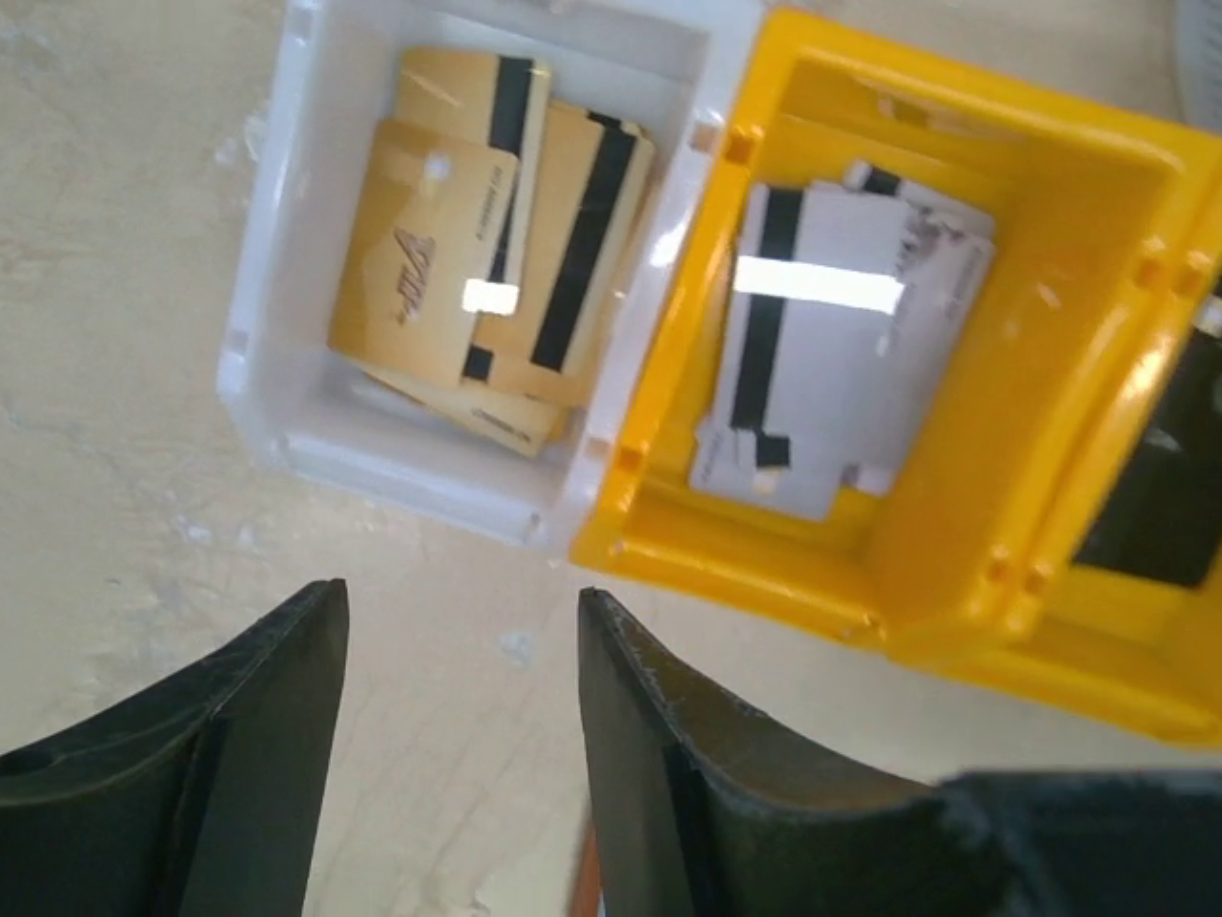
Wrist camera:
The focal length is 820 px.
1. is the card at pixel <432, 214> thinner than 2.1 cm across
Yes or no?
No.
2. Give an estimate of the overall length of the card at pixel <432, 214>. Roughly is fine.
9 cm.
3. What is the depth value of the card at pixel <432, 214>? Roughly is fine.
29 cm.
